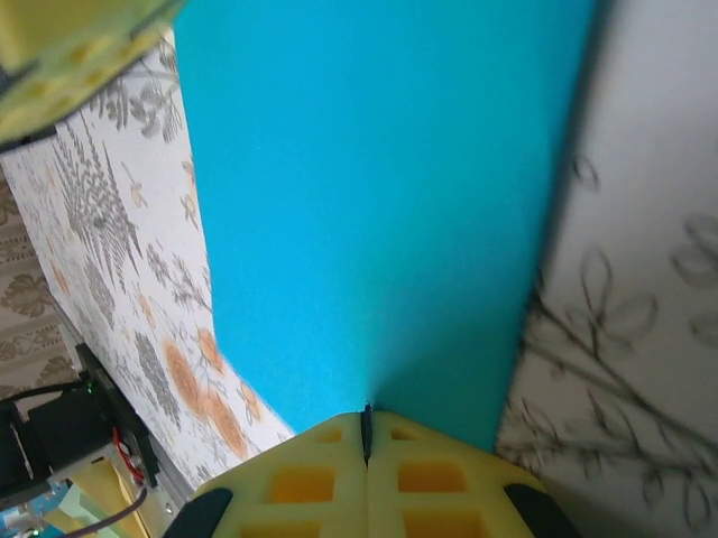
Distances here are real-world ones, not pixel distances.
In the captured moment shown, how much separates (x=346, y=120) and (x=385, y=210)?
0.051 feet

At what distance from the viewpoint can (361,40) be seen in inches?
2.44

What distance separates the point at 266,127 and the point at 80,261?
0.299 metres

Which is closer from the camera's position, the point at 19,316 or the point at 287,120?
the point at 287,120

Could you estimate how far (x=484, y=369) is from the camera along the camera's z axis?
66mm

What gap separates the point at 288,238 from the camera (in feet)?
0.312

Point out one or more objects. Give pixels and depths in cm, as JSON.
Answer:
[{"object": "paper", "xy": [381, 191], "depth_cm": 6.9}]

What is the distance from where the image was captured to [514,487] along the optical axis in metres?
0.062

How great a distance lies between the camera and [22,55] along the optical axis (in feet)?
0.223

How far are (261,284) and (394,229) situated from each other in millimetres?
52

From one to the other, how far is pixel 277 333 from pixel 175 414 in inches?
6.74

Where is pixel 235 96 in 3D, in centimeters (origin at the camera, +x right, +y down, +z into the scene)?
(-2.7, -3.6, 9.2)

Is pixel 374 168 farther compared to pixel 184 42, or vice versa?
pixel 184 42

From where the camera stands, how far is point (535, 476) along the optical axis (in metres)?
0.065

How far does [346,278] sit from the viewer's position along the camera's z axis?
8.5cm

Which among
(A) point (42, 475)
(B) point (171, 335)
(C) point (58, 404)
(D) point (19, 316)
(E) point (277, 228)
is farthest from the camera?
(D) point (19, 316)

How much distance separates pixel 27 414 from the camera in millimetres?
399

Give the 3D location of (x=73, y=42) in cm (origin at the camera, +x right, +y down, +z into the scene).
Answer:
(-4.8, -3.8, 7.2)
